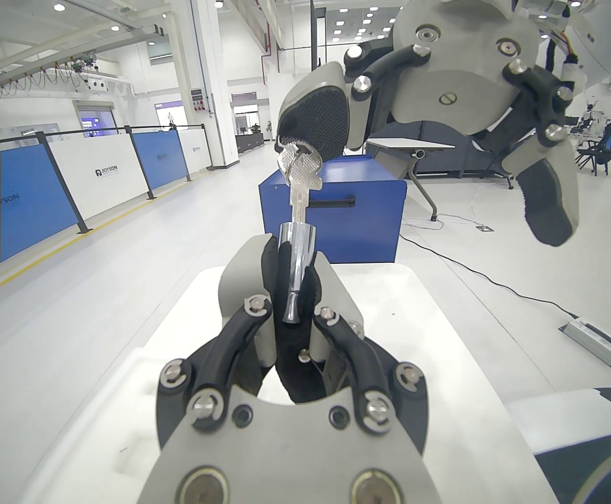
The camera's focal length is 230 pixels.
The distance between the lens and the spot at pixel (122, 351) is 1.16 metres.
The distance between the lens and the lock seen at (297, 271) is 0.11 metres.
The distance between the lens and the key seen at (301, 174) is 0.13 metres.
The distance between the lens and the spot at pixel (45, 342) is 1.22 metres.
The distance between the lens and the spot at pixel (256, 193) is 3.71 metres.
